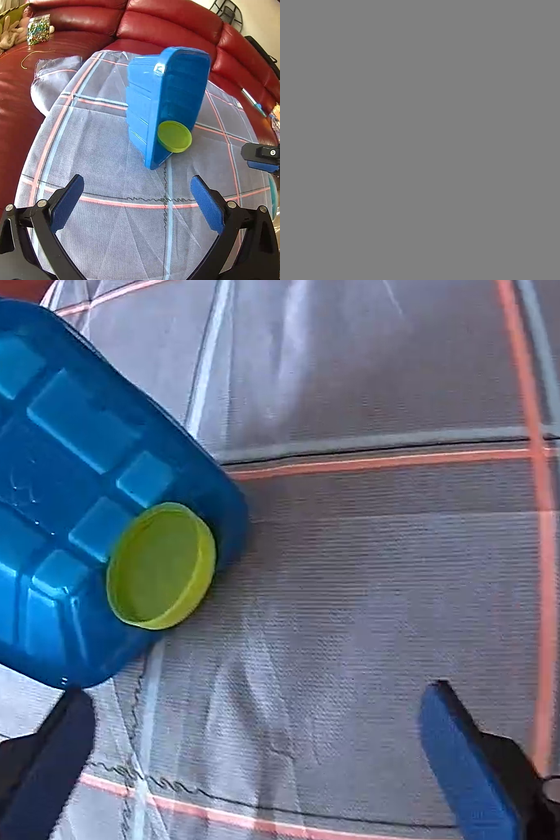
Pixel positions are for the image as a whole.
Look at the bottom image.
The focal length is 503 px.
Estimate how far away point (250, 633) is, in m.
0.208
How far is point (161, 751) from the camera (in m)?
0.209
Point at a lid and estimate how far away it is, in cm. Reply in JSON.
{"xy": [162, 566], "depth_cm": 21.5}
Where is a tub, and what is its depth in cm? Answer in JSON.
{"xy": [3, 492], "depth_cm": 20.5}
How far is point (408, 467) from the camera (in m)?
0.199
